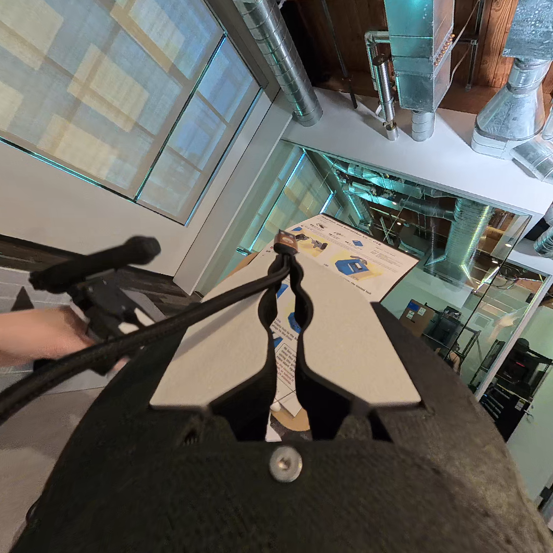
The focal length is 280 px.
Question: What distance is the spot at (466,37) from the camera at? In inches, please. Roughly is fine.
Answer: Somewhere near 86 inches.

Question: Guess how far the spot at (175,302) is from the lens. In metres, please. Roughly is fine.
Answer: I'd say 3.21 metres.

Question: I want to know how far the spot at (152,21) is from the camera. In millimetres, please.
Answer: Close to 2431 millimetres.

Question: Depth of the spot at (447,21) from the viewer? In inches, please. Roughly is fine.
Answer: Roughly 67 inches.

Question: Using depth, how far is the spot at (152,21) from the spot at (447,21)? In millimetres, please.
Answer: About 2381 millimetres.

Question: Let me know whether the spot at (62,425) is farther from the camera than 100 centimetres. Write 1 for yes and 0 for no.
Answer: 0

